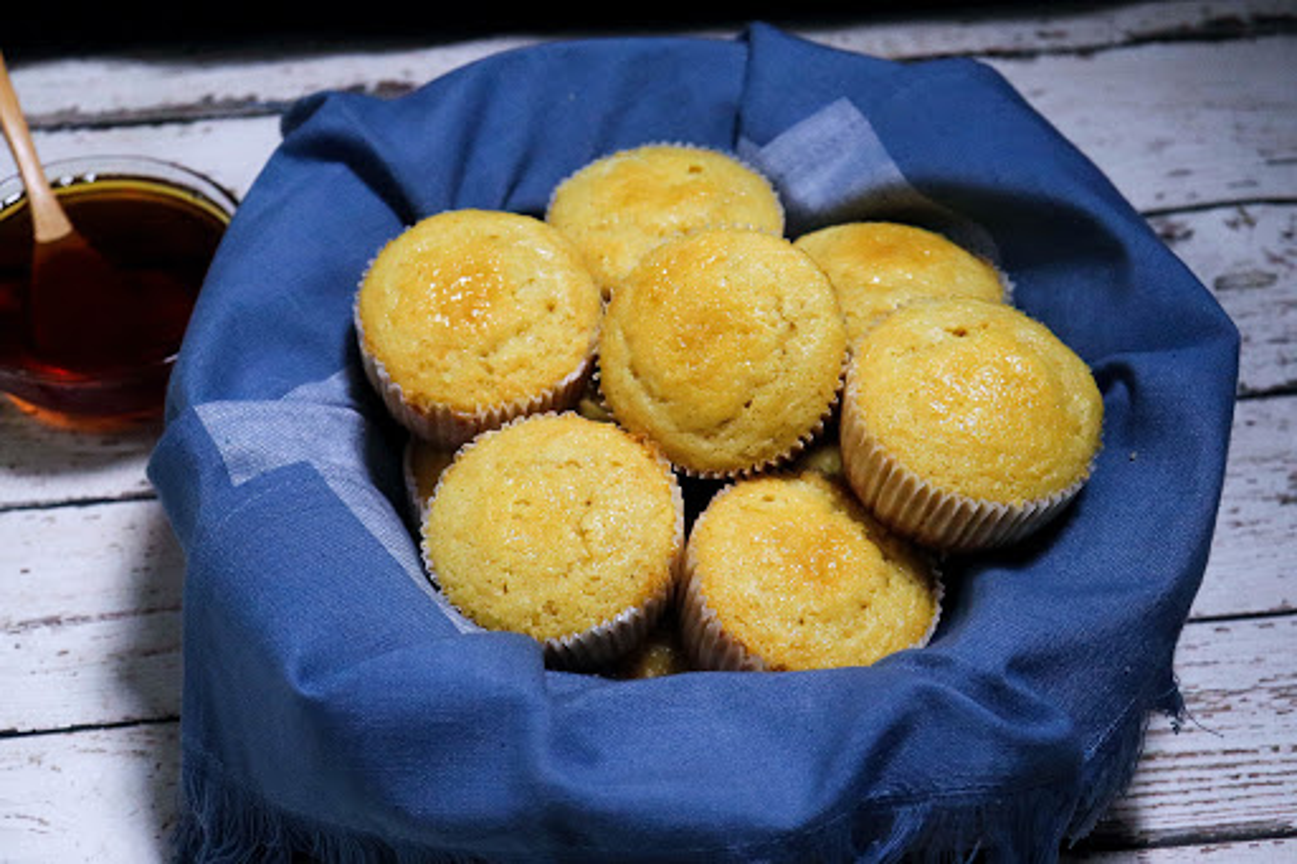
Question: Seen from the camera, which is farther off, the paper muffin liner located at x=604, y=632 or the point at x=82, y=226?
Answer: the point at x=82, y=226

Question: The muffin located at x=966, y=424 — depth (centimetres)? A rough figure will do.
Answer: around 53cm

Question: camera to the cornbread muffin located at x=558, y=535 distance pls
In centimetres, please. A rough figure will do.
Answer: around 53cm

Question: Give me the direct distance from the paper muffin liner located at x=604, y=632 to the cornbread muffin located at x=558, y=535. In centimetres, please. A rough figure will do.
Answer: around 3cm

